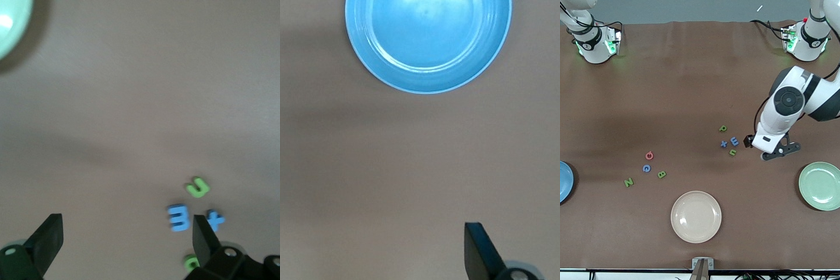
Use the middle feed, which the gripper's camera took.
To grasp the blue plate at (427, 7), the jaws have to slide right.
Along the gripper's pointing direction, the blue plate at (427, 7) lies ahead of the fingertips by 26.2 cm.
